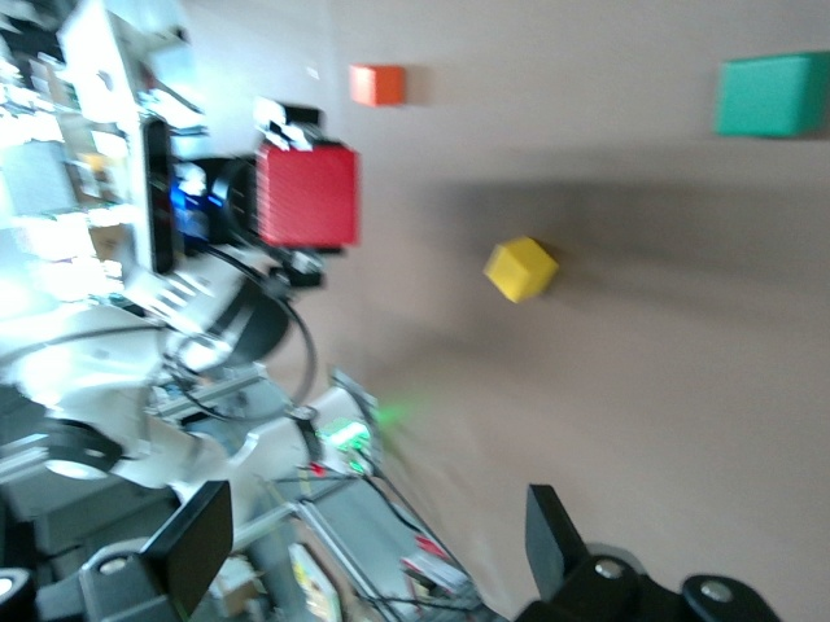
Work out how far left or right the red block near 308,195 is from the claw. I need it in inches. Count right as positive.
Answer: -1.8
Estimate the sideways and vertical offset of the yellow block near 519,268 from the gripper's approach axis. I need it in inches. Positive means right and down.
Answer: (5.0, -2.5)
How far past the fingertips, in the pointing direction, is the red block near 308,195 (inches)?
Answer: 4.5
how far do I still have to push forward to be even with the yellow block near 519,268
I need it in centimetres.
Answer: 40.8
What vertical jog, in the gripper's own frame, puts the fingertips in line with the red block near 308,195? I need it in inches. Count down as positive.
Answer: -4.3
